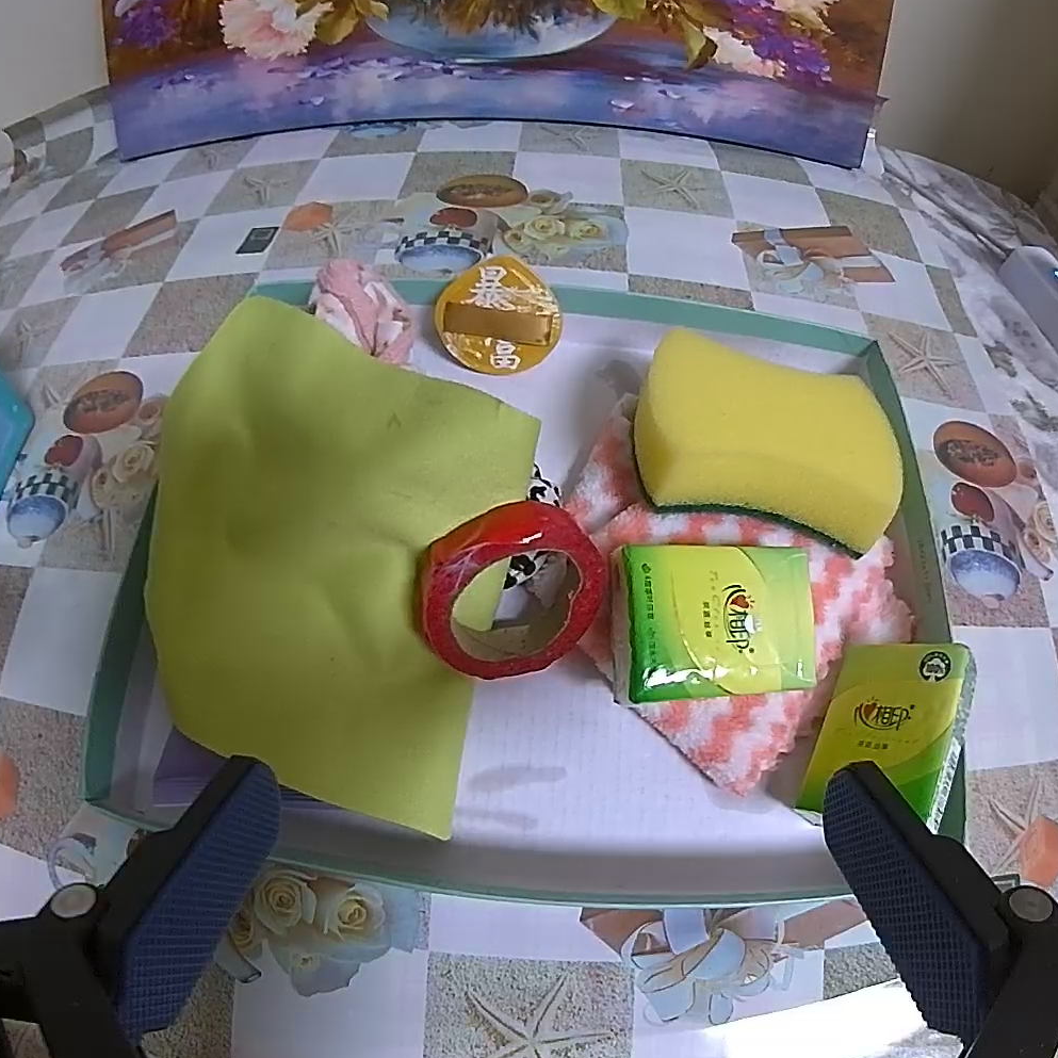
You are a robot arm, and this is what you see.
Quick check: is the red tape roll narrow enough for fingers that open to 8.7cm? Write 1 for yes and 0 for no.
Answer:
1
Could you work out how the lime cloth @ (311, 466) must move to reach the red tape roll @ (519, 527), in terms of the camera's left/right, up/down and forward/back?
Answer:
6.4cm to the right, then 2.0cm down, then 0.6cm back
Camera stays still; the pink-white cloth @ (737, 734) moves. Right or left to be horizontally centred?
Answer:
left
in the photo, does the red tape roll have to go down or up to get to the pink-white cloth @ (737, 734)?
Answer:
down
